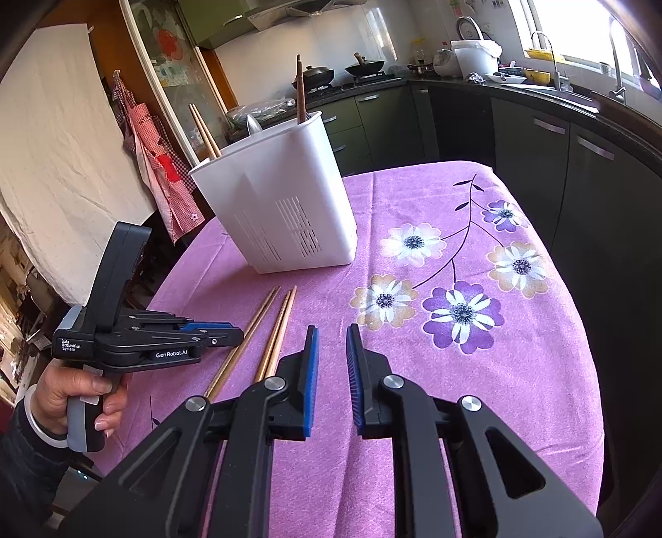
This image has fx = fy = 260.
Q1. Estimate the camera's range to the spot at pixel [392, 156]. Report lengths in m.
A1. 1.692 m.

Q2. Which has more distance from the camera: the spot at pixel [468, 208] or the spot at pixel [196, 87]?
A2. The spot at pixel [196, 87].

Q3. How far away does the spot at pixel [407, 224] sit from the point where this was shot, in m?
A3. 0.301 m.

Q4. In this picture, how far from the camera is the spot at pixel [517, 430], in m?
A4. 0.111 m.

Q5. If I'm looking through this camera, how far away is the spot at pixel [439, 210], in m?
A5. 0.303 m.

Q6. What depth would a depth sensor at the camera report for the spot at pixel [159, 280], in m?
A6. 2.050 m.

